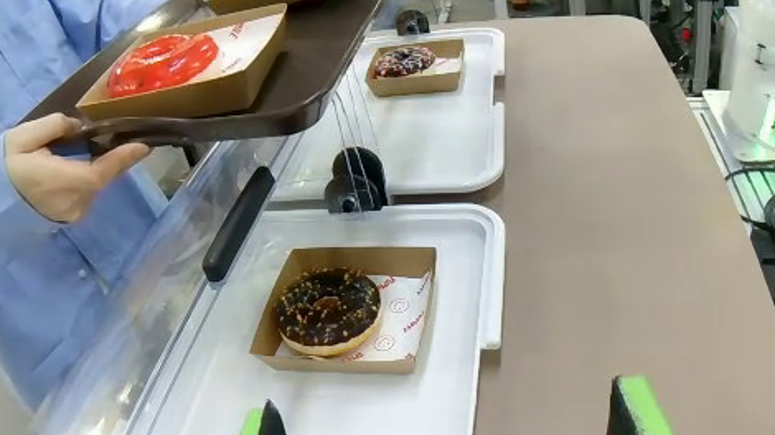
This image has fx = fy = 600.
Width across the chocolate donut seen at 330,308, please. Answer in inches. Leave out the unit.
4
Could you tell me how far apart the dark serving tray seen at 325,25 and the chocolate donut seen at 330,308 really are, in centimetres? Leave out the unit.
25
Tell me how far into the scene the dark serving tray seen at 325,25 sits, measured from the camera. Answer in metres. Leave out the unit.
0.52
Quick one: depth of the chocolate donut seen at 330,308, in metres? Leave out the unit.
0.51
